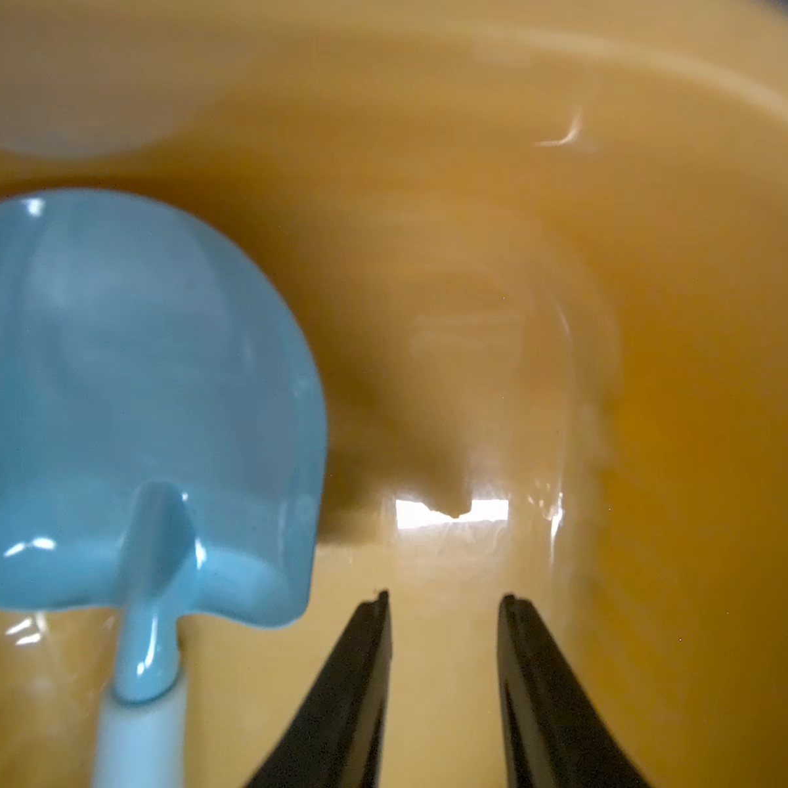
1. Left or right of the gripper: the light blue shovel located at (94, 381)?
Left.
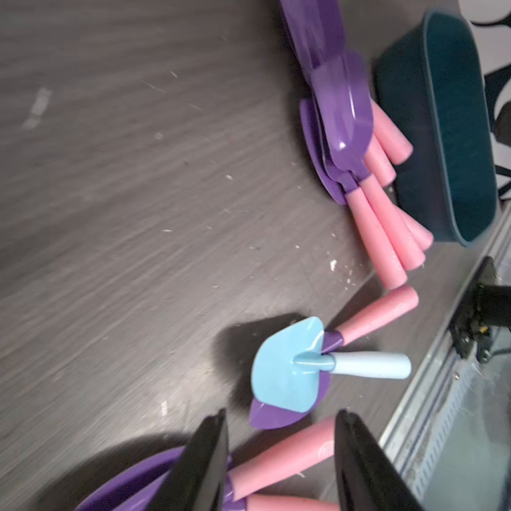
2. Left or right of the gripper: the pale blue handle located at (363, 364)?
Right.
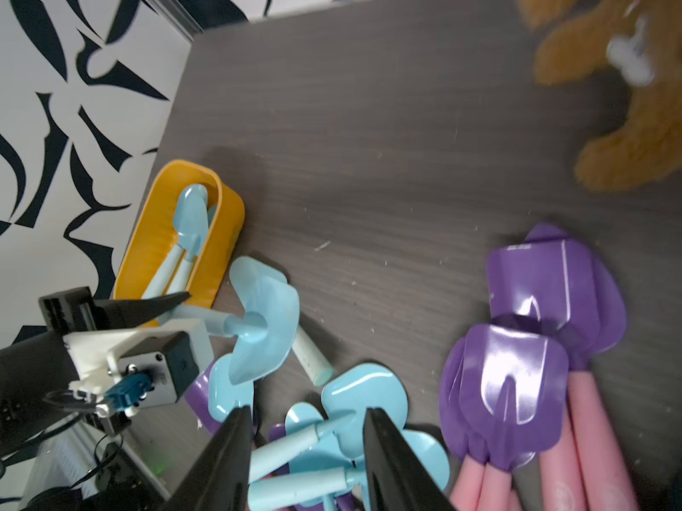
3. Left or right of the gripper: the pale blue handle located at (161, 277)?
Left.
